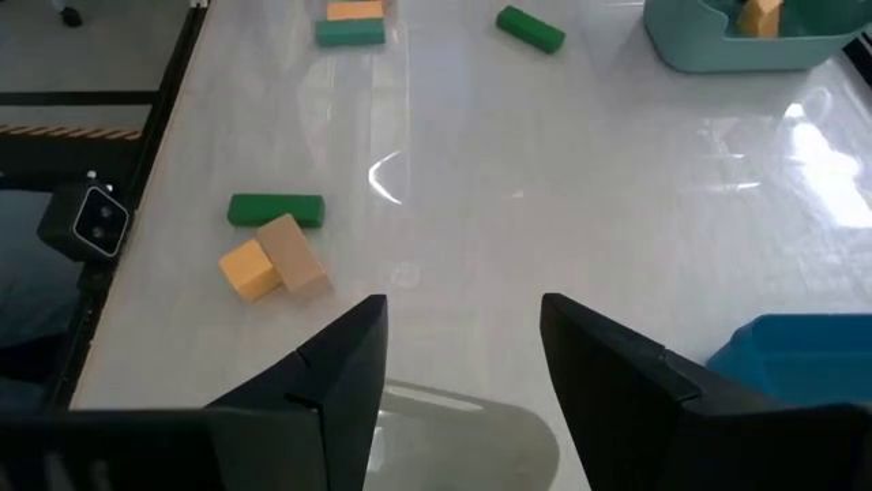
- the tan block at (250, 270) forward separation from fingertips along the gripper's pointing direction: 7.5 in
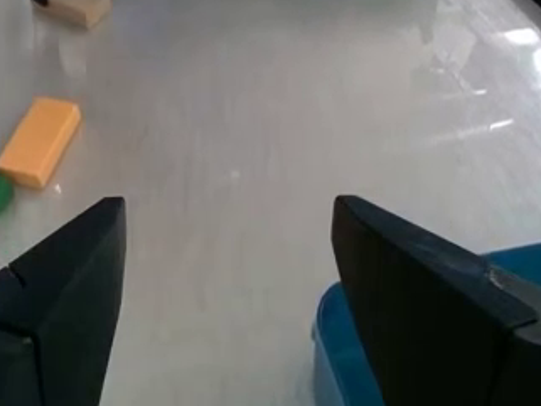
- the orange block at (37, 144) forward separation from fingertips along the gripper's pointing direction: 8.4 in
